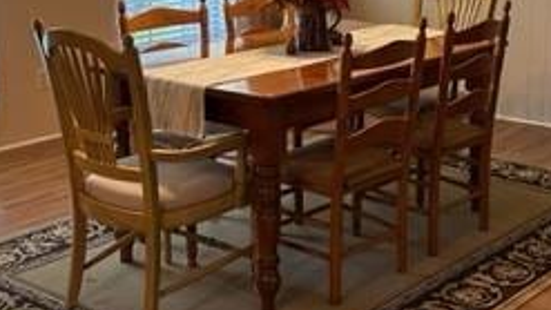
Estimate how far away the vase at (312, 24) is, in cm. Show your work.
Edge pixels: (310, 2), (310, 53)
Physical span ≈ 19.9 cm
Span in pixels = 53 − 2 = 51 px
Focal length ≈ 990 px
Depth = focal length × physical span ÷ span in pixels = 990 × 19.9 ÷ 51 = 386.3 cm
